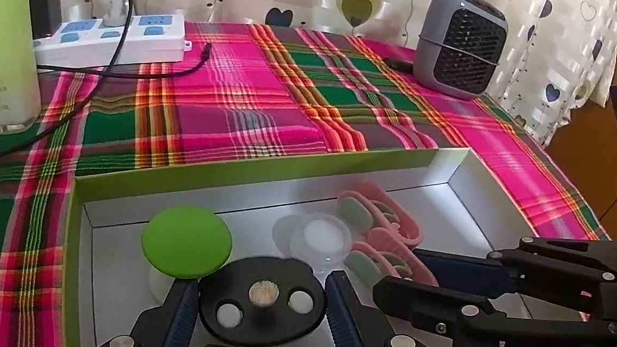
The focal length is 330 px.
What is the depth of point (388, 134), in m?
0.25
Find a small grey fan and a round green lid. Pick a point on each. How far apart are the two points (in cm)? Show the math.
Small grey fan: pixel (461, 44), depth ≈ 29.9 cm
Round green lid: pixel (187, 246), depth ≈ 11.9 cm
Gap in the image plane ≈ 31.7 cm
Depth gap = 29.9 - 11.9 = 18.0 cm
Straight-line distance = √(gap in the image plane² + depth gap²) = √(31.7² + 18.0²) = 36.5 cm
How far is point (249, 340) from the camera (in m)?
0.10
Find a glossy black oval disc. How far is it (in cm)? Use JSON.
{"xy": [261, 306], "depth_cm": 10.8}
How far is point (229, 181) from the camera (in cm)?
15.3
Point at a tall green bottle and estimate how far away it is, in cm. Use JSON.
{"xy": [0, 33], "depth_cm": 13.8}
